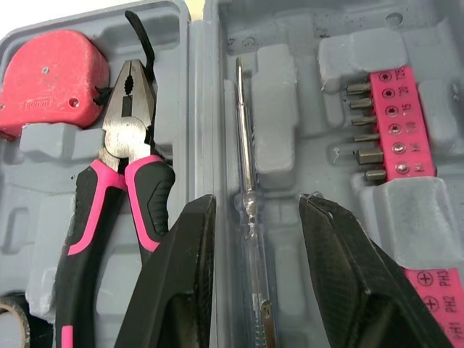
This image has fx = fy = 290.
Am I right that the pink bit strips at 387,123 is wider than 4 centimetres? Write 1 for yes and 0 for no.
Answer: 0
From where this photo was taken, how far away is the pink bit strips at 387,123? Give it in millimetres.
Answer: 107 millimetres
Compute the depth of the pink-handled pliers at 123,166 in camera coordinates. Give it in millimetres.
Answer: 134 millimetres
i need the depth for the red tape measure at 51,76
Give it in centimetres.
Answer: 15.1 centimetres
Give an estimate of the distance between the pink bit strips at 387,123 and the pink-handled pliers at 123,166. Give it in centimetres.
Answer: 11.4 centimetres
